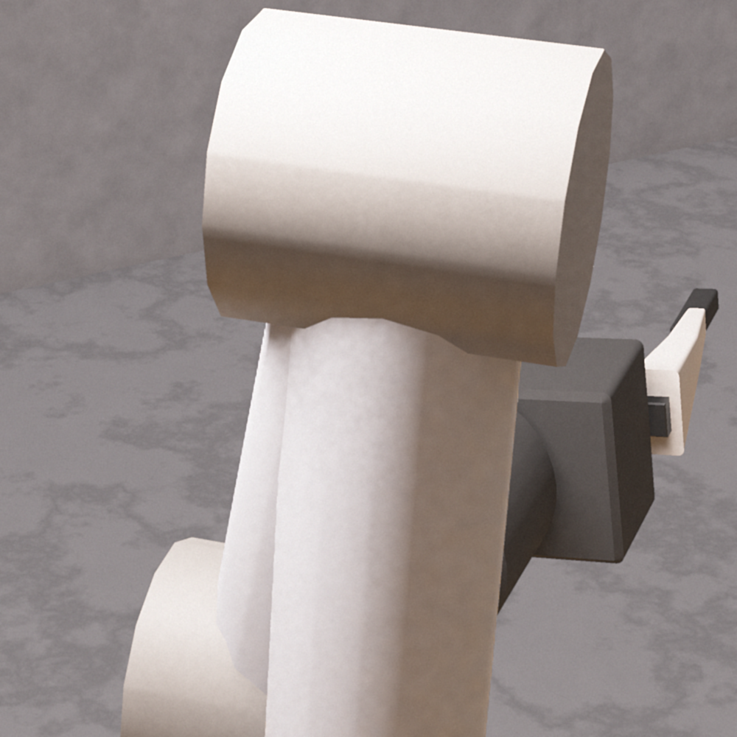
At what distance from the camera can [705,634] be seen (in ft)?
8.49

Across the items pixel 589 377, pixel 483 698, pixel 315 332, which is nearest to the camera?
pixel 315 332

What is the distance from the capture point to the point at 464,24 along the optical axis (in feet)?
11.92

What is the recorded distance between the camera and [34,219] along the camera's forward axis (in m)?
3.33

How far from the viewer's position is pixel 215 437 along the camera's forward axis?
297.4 centimetres

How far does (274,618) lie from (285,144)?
124 mm

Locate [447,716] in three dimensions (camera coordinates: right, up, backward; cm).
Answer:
(1.8, -8.0, -49.9)

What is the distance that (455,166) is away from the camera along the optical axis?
17.20 inches

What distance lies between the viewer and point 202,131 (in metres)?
3.44

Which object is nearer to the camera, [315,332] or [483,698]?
[315,332]

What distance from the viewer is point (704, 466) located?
295.5cm

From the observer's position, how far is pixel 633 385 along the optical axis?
2.204 ft

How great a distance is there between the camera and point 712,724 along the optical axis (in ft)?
7.96

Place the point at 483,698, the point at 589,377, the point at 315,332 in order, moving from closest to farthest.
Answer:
the point at 315,332 → the point at 483,698 → the point at 589,377

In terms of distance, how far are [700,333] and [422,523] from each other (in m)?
0.29

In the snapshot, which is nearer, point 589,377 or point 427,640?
point 427,640

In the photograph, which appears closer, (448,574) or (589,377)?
(448,574)

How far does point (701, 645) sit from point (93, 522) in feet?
2.57

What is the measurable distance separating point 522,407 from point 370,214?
0.737 feet

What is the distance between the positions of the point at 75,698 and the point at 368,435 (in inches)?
79.38

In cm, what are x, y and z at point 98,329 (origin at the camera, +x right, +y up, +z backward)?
(-40.7, 5.8, -325.6)

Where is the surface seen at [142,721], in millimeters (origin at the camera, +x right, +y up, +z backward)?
(-57, -89, -544)

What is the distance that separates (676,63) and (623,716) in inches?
70.66
